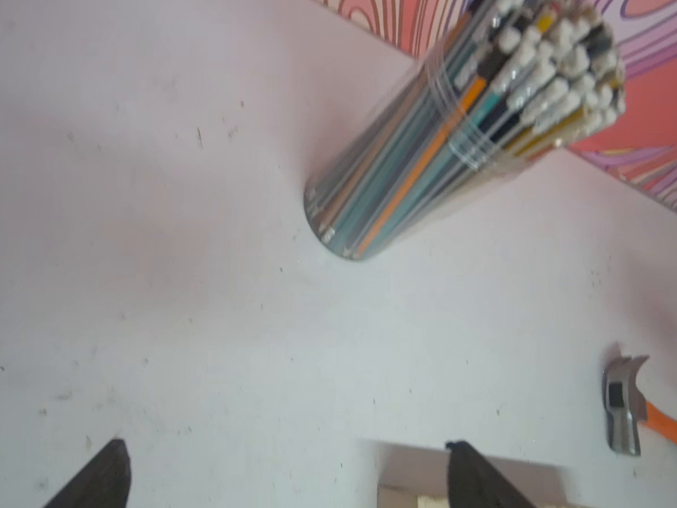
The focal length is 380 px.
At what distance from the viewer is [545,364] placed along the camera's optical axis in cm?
41.3

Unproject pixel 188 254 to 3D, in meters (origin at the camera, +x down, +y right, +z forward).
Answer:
(0.000, -0.103, 0.247)

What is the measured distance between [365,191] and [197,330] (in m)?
0.139

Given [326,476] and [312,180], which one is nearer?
[326,476]

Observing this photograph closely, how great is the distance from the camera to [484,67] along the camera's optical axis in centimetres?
18.0

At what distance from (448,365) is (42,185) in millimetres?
327

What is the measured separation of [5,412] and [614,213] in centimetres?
71.7

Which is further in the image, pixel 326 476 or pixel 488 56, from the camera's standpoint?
pixel 326 476

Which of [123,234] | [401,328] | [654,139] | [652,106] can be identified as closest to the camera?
[123,234]

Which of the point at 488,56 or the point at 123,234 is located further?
the point at 123,234

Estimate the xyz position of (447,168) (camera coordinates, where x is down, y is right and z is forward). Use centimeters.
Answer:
(-4.4, 5.7, 21.9)

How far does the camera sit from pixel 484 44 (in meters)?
0.179

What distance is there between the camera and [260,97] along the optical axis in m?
0.324

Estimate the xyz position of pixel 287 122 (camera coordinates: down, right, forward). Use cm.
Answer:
(-10.9, -4.7, 33.1)

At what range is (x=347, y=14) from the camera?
1.472ft

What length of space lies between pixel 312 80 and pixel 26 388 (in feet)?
1.054

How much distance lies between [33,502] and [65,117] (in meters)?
0.210

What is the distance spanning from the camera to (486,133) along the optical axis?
19.5cm

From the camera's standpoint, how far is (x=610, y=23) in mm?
483

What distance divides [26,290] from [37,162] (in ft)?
0.252

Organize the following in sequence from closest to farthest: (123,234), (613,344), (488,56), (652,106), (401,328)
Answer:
(488,56), (123,234), (401,328), (613,344), (652,106)

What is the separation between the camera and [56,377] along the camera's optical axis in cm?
18.6

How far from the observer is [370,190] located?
0.842 ft
